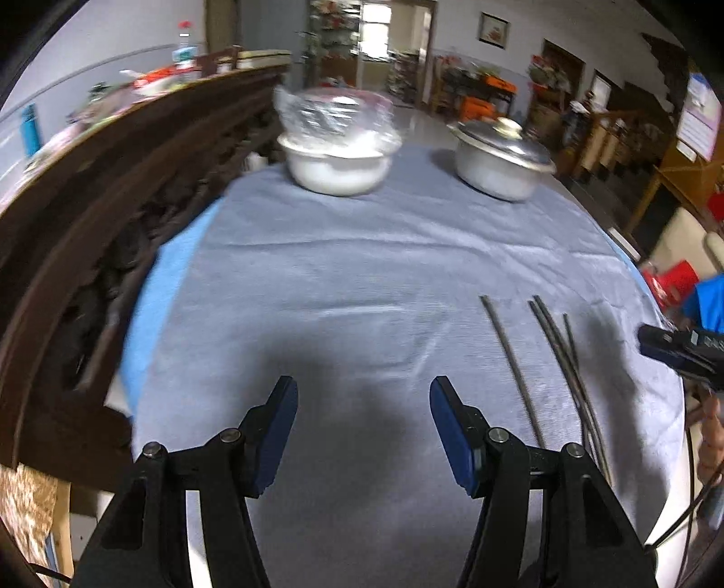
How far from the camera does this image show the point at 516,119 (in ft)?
10.680

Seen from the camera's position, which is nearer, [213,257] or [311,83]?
[213,257]

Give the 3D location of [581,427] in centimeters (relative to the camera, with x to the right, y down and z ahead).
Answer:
(22.3, 11.9, 19.7)

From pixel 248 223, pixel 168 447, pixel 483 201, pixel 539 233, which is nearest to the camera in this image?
pixel 168 447

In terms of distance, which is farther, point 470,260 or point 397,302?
point 470,260

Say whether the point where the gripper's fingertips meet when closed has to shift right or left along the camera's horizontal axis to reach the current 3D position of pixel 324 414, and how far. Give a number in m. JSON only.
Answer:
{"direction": "left", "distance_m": 0.029}

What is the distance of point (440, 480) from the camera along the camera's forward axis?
0.177 m

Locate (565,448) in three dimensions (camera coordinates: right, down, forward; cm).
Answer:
(6.3, 4.3, 6.1)

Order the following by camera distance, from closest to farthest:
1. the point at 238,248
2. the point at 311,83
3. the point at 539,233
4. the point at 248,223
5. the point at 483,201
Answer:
the point at 238,248 < the point at 248,223 < the point at 539,233 < the point at 483,201 < the point at 311,83

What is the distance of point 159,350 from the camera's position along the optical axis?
0.714ft

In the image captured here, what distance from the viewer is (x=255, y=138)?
532mm

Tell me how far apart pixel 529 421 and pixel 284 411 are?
0.722 ft

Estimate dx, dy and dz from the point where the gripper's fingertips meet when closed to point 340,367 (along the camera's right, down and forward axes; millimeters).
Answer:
(-17, 13, 101)

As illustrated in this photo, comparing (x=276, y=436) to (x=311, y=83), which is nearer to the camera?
(x=276, y=436)

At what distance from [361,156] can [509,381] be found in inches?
12.47

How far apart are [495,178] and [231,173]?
49.5 cm

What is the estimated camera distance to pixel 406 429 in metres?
0.202

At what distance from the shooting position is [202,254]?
11.79 inches

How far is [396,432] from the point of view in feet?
0.658

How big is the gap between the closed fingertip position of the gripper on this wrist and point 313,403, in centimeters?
9.7

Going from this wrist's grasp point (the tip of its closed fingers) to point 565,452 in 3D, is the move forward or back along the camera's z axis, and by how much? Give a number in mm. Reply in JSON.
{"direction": "back", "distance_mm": 71}

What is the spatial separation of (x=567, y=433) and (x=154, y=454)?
0.306 m

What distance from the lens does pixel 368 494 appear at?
6.70 inches

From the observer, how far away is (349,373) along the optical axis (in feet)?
0.750

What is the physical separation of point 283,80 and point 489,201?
2.207 ft

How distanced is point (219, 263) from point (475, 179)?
0.441 metres

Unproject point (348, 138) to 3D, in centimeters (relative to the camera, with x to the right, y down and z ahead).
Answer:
(-1.7, -22.5, 31.4)
